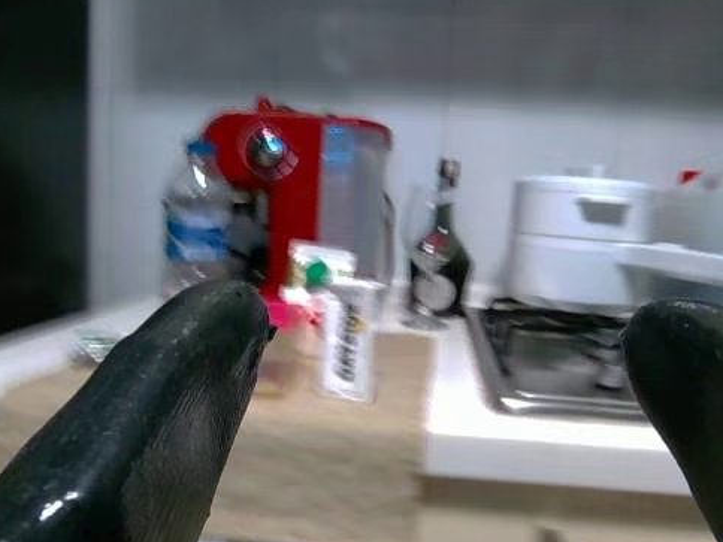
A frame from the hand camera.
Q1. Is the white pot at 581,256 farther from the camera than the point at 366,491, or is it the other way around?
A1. white pot at 581,256

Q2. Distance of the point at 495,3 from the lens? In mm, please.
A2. 949

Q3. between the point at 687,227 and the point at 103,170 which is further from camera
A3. point at 103,170

